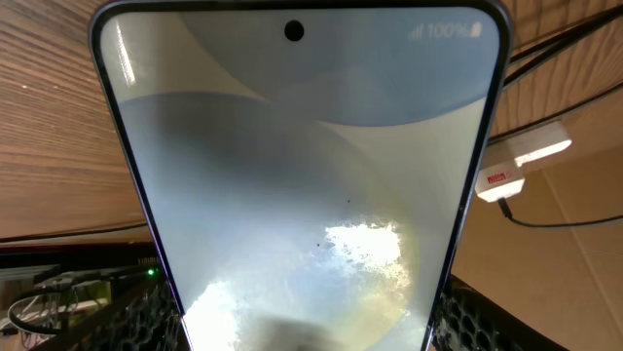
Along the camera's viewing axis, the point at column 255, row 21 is 56 mm out.
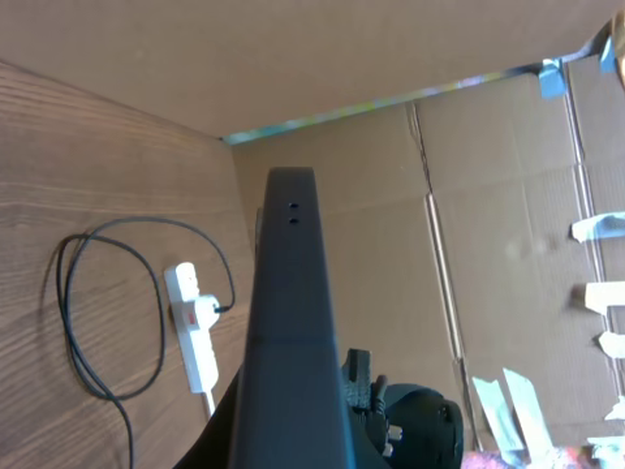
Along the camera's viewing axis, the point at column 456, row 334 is 968 mm out.
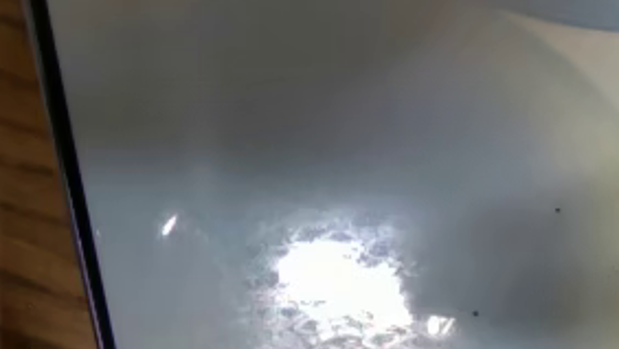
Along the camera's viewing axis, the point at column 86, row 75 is 69 mm out.
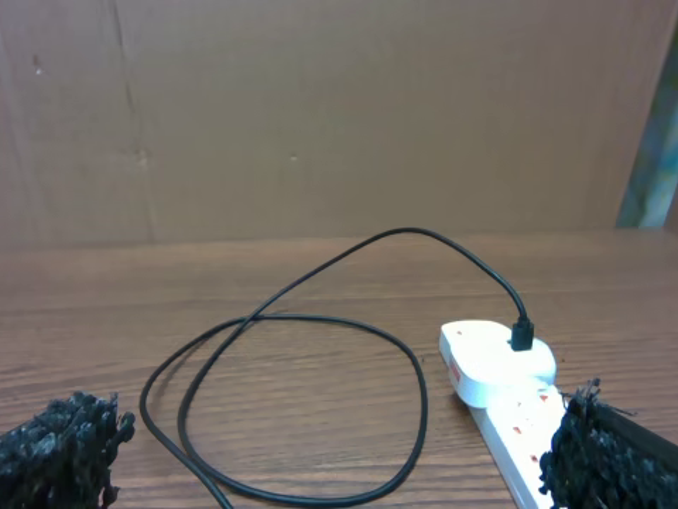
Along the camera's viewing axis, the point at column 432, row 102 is 581 mm out.
